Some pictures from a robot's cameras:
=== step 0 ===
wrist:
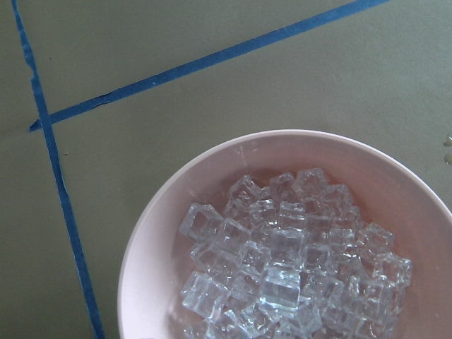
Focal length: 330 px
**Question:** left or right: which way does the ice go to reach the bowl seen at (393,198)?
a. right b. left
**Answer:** a

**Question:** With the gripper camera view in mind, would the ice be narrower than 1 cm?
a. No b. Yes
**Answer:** a

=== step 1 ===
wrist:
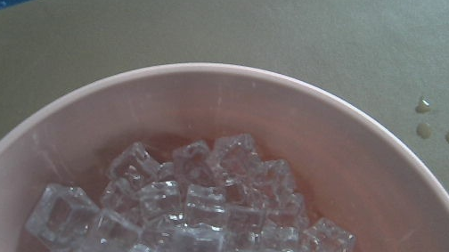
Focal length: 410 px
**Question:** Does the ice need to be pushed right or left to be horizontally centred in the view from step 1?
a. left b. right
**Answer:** b

